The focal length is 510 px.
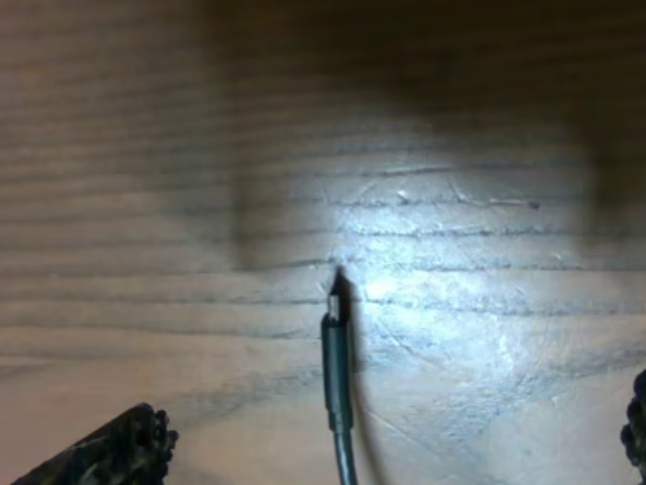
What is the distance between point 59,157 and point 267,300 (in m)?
0.06

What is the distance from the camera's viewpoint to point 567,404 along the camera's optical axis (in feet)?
0.41

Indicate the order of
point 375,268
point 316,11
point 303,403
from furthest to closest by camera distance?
point 303,403 → point 375,268 → point 316,11

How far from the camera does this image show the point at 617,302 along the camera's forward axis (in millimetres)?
111

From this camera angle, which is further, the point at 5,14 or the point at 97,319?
the point at 97,319

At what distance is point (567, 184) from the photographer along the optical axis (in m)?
0.10

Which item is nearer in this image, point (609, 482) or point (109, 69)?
point (109, 69)

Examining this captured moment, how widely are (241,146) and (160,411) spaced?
0.09 m

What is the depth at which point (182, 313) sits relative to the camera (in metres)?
0.14

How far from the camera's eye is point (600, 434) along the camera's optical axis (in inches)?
5.06

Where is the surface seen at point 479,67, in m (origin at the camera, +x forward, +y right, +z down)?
(0.097, 0.031, -0.034)

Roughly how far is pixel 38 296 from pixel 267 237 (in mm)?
70

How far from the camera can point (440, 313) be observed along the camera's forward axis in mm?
122

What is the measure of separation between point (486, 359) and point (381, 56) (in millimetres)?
78

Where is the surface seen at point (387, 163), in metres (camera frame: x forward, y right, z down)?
(0.109, 0.014, -0.017)

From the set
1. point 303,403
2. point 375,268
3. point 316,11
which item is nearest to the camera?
point 316,11

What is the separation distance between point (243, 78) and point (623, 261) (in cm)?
9.3

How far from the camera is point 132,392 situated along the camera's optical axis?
6.11 inches

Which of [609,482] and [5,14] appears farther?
[609,482]

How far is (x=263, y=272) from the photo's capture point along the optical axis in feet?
0.42

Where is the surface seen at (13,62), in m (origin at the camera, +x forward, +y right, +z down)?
(0.117, -0.066, -0.039)

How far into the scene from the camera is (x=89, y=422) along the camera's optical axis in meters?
0.17

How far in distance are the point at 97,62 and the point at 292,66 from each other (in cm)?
4.3
